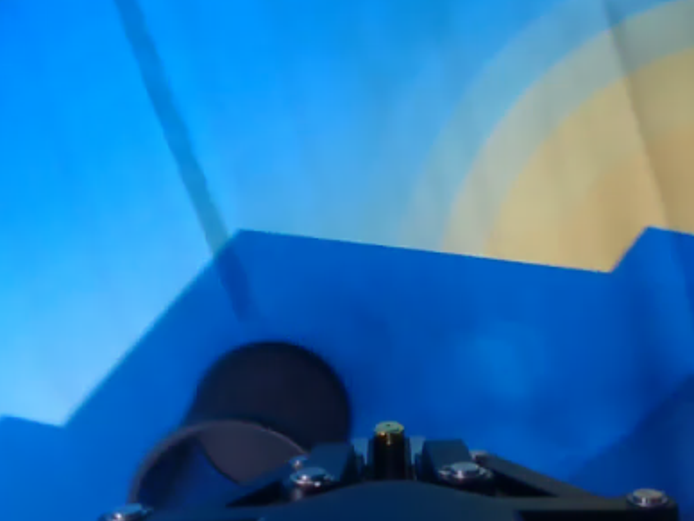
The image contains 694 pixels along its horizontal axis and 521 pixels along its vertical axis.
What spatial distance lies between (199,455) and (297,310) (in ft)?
0.302

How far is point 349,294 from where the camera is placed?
16.32 inches

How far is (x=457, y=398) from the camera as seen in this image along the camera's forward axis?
1.386 feet

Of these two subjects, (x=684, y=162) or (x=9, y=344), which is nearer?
(x=684, y=162)

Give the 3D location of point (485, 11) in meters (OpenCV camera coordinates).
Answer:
(0.066, -0.119, 0.379)

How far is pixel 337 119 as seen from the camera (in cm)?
39.5

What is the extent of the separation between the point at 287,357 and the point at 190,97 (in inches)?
5.36

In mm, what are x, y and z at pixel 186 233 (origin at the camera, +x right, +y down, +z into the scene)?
(-80, -14, 413)

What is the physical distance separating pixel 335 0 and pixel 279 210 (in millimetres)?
105

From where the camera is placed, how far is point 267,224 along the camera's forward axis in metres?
0.409

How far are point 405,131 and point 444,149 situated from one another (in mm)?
21

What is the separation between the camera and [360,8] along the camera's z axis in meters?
0.383

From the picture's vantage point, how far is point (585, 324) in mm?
409

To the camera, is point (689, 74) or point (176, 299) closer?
point (689, 74)

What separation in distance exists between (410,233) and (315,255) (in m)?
0.049

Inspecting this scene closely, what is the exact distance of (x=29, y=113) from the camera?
0.405 metres

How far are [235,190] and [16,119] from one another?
11.1 cm

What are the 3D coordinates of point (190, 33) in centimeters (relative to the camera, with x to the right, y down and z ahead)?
(-7.5, -10.9, 39.1)

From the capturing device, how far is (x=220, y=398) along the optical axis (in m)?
0.366

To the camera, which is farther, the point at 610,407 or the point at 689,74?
the point at 610,407

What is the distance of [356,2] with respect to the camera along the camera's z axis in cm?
38.2
